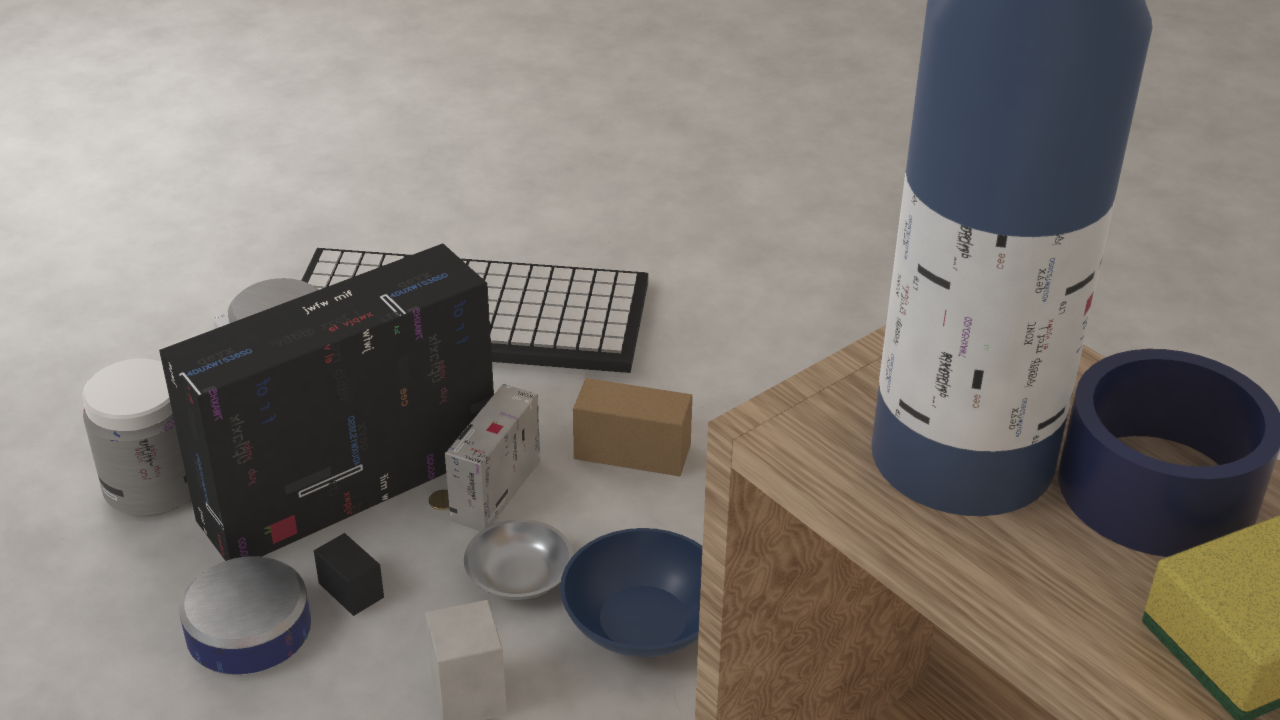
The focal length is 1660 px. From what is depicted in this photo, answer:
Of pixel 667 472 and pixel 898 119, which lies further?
pixel 898 119

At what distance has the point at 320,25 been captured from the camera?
186.5 centimetres

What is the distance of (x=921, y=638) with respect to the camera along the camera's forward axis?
3.485ft

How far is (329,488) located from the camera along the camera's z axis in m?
1.210

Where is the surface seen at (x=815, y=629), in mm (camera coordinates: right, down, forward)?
(102, 156, 961)

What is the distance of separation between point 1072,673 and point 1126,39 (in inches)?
10.24

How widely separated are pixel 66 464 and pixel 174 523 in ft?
0.384

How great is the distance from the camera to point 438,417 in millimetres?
1241

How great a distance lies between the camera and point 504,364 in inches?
54.54

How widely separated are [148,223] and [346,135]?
22.9cm

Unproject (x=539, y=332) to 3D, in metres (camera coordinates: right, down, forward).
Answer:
(-0.084, -0.023, 1.392)

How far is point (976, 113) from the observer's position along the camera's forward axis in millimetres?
647

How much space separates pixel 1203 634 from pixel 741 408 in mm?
249

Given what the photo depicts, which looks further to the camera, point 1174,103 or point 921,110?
point 1174,103

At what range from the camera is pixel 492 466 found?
1.205 metres

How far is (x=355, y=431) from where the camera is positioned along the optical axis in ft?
3.926

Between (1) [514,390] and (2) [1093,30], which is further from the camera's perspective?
(1) [514,390]
